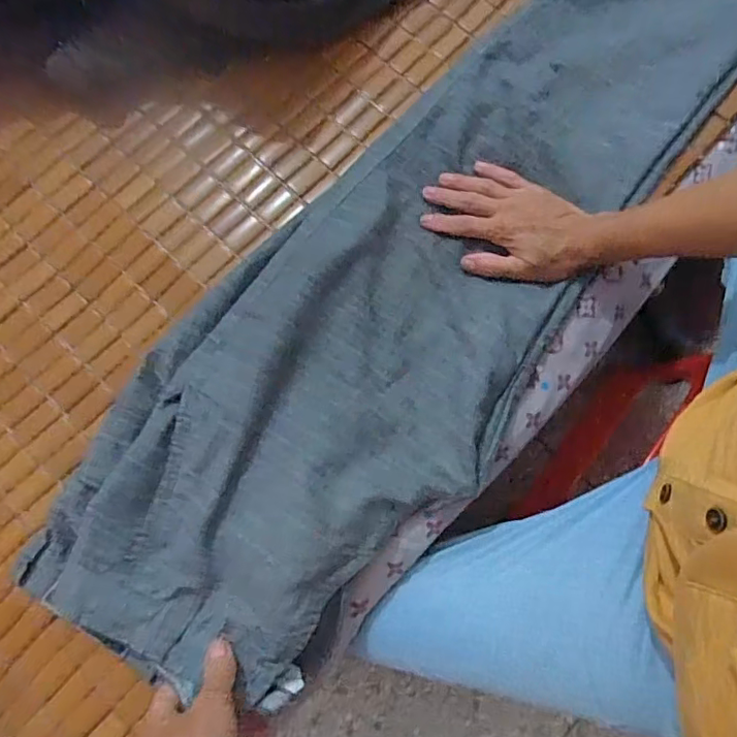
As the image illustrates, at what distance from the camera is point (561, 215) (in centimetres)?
49.7

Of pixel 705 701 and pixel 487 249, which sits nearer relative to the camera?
pixel 705 701

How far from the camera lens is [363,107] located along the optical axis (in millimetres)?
597

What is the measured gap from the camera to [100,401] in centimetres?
55.2

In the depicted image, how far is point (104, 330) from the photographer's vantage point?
568mm

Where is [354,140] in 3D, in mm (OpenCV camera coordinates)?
(-10, -227, 590)

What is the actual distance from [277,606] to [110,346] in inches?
11.27

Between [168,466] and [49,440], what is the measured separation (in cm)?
13.7

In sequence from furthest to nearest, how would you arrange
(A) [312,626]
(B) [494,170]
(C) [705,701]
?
(B) [494,170], (A) [312,626], (C) [705,701]

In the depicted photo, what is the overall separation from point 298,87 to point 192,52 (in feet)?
0.33

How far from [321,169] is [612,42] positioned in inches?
12.33

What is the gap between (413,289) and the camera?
1.721 feet

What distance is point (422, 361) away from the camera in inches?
19.91

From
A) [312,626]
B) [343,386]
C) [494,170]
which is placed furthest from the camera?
[494,170]

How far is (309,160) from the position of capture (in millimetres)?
583

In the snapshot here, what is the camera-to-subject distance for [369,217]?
53.8cm

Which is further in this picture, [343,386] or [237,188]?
[237,188]

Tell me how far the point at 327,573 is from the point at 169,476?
0.15 meters

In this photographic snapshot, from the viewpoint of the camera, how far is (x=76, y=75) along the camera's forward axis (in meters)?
0.60

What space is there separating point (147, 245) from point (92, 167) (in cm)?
10.3

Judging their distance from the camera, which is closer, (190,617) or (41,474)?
(190,617)

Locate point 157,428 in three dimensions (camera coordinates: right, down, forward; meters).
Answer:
(-0.165, 0.049, 0.490)

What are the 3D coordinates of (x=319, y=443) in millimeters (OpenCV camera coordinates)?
(-36, 60, 470)
